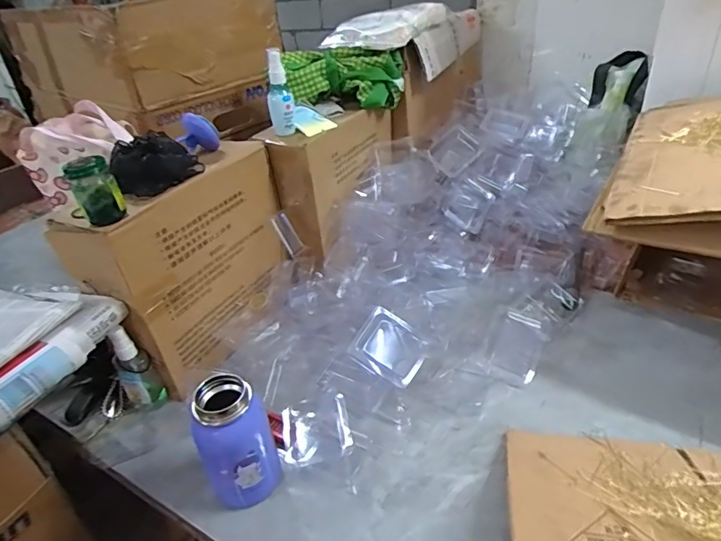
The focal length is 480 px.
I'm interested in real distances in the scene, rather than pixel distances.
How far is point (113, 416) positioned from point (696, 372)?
30.96 inches

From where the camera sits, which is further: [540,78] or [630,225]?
[540,78]

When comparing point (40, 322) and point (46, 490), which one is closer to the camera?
point (40, 322)

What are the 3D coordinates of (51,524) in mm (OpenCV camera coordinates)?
(-399, 328, 614)

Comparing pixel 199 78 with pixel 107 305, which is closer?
pixel 107 305

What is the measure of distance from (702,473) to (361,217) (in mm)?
543

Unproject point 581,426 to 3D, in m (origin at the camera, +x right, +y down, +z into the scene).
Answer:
(0.265, 0.187, 0.572)

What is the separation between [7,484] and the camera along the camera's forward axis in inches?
21.44

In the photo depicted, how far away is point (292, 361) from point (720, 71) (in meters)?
0.85

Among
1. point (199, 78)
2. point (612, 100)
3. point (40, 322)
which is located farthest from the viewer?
point (612, 100)

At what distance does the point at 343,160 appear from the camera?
0.80m

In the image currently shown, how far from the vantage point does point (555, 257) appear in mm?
845

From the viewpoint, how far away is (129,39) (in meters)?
0.72

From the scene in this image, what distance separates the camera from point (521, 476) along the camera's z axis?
0.47 metres

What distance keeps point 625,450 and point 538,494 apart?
0.15 m

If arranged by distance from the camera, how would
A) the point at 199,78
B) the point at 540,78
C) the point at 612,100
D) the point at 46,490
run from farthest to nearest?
the point at 540,78
the point at 612,100
the point at 199,78
the point at 46,490

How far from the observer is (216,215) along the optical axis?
2.157 ft

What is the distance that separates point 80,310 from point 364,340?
346mm

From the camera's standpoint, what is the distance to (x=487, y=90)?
1096 mm

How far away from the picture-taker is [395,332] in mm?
644

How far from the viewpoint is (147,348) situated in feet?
2.02

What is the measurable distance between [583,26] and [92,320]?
40.97 inches

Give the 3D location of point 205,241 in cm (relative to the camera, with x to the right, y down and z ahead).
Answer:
(-21.2, -3.9, 64.7)
